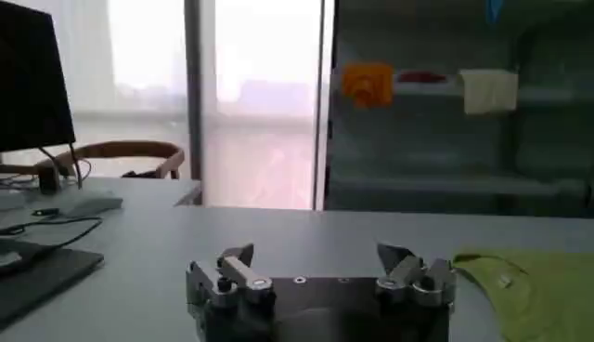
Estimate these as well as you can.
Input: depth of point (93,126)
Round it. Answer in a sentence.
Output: The distance between the lens and point (93,126) is 6 feet.
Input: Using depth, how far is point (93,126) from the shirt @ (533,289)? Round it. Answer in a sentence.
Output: The Euclidean distance from point (93,126) to the shirt @ (533,289) measures 7 feet.
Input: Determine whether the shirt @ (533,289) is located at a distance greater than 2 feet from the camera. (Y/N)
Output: N
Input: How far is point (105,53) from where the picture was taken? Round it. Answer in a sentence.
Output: The range from the camera to point (105,53) is 6 feet.
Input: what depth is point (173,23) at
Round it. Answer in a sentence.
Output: Point (173,23) is at a depth of 5 feet.
